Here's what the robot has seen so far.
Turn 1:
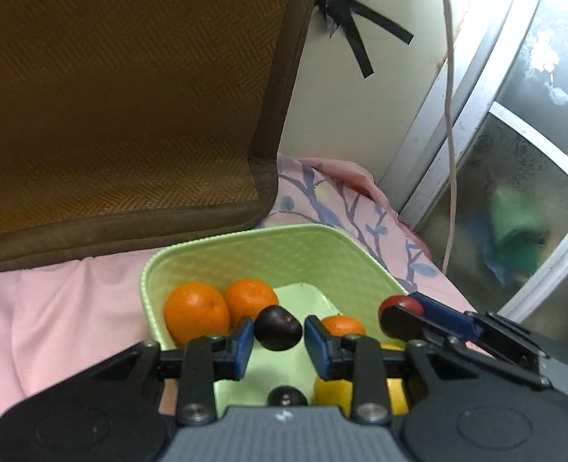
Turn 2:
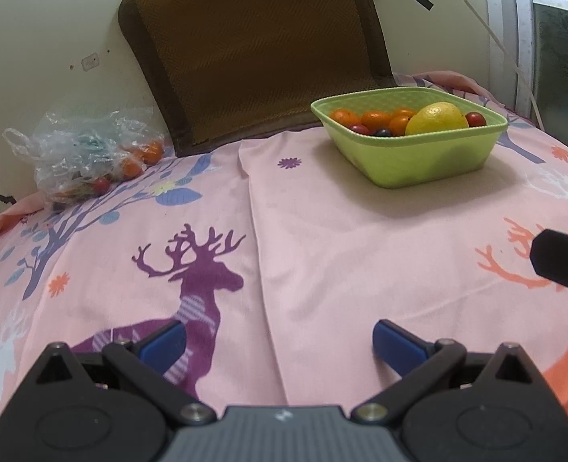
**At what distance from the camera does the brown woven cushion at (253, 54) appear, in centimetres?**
39.9

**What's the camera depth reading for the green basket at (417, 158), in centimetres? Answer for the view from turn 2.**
21.6

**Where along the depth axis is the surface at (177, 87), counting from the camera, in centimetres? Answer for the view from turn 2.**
41.8

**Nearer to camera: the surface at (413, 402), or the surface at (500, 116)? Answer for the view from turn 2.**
surface at (413, 402)

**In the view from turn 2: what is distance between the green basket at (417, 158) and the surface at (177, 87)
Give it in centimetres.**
38.3

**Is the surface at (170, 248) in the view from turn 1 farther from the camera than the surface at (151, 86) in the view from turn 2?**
no

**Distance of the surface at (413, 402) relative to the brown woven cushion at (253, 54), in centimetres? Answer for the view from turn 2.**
46.9

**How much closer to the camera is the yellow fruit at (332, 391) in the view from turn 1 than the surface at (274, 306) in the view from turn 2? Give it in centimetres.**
3.1

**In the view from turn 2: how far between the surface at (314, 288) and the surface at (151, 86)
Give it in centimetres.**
43.0

